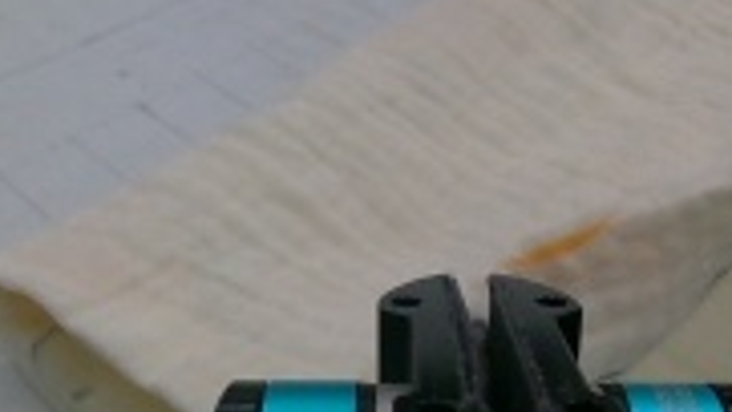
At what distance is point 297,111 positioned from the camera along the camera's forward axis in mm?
219

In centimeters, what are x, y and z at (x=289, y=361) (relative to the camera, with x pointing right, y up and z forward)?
(-1.4, -2.9, 16.1)

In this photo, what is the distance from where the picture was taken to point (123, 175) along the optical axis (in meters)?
0.203

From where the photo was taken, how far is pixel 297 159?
0.205m

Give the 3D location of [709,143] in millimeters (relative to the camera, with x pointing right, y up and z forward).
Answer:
(86, 15, 222)

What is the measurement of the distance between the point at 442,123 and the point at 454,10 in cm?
4.9

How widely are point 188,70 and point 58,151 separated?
44mm

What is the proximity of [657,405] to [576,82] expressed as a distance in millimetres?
171

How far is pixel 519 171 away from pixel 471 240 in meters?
0.028

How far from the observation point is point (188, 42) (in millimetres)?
247

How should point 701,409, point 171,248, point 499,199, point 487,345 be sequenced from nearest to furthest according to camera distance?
point 701,409, point 487,345, point 171,248, point 499,199

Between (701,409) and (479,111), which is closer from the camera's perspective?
(701,409)

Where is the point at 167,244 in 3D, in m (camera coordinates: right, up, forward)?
(-0.041, -0.008, 0.182)

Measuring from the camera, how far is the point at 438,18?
0.253m

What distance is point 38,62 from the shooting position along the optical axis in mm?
234

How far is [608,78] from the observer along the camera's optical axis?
24.3 cm

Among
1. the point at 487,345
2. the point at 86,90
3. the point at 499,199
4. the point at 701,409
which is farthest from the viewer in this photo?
the point at 86,90

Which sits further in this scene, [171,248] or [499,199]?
[499,199]

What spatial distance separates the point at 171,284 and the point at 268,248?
0.073ft

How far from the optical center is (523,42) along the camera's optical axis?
0.250 m

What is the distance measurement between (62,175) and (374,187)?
0.231 ft

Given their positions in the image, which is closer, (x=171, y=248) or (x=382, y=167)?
(x=171, y=248)

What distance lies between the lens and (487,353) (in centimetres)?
10.3
